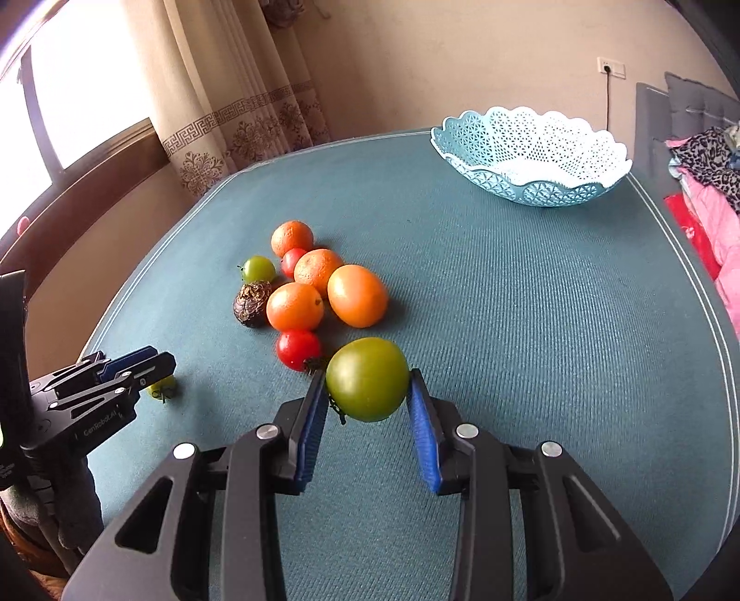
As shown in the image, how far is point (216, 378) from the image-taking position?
19.3 cm

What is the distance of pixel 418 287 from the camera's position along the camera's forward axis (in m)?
0.202

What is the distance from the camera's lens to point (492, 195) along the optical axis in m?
0.258

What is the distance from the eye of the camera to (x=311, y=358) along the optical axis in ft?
0.545

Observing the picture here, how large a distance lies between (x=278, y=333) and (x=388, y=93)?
1412mm

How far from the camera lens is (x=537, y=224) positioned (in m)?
0.213

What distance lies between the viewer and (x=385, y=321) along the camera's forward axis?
0.623 ft

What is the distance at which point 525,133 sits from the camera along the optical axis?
0.278 metres

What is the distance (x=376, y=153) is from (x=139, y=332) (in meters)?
0.432

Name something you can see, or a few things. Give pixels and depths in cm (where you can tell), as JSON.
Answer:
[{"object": "dark wrinkled fruit", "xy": [252, 304], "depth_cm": 20.7}, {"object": "small tomato", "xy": [159, 388]}, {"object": "light blue lattice basket", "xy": [531, 184], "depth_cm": 16.9}, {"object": "big green tomato", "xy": [367, 378], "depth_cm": 10.0}]

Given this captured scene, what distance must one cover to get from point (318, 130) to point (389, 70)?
0.488m

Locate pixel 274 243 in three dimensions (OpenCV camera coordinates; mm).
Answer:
(-84, -55, 246)

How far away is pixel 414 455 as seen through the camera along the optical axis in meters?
0.129

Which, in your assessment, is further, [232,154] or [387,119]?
[387,119]

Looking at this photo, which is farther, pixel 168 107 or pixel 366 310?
pixel 168 107

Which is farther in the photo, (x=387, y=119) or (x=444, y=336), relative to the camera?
(x=387, y=119)

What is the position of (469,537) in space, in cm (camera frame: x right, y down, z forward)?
(2.0, 4.6, 3.9)

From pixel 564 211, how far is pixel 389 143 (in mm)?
339
